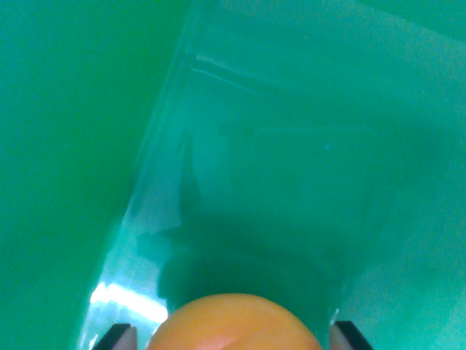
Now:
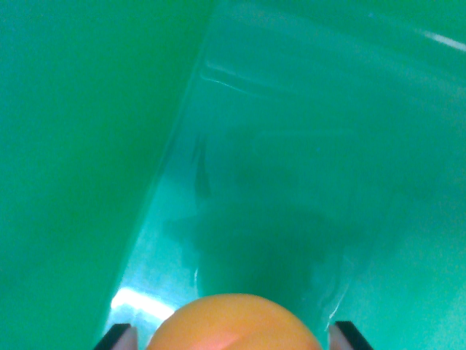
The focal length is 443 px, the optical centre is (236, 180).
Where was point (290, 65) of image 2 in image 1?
[300, 15]
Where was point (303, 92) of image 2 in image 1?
[317, 48]
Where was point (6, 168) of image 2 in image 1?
out of view
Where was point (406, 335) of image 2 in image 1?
[436, 336]
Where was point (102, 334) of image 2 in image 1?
[79, 334]
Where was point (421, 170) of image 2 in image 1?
[456, 141]
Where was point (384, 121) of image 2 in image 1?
[413, 82]
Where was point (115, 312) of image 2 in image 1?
[94, 308]
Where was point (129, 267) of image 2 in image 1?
[110, 256]
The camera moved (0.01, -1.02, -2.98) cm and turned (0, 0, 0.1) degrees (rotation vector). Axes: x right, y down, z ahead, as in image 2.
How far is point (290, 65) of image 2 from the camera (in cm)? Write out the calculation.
In image 1: (300, 15)
Lens distortion: small
Without the rotation = (300, 15) rotated by (0, 0, -0.1) degrees = (300, 15)
Shift in y = 15 - 65 = -50 px
Pixels from centre = 15 - 180 = -165 px
Depth = (focal length * move down - pixels from centre * move ahead) / shift = (443 * (-1.02) - (-165) * (-2.98)) / (-50) = (-451.86 - 491.7) / (-50) = -943.56 / (-50) = 18.9 cm
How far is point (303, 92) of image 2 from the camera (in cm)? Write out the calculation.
In image 1: (317, 48)
Lens distortion: small
Without the rotation = (317, 48) rotated by (0, 0, -0.1) degrees = (317, 48)
Shift in y = 48 - 92 = -44 px
Pixels from centre = 48 - 180 = -132 px
Depth = (focal length * move down - pixels from centre * move ahead) / shift = (443 * (-1.02) - (-132) * (-2.98)) / (-44) = (-451.86 - 393.36) / (-44) = -845.22 / (-44) = 19.2 cm
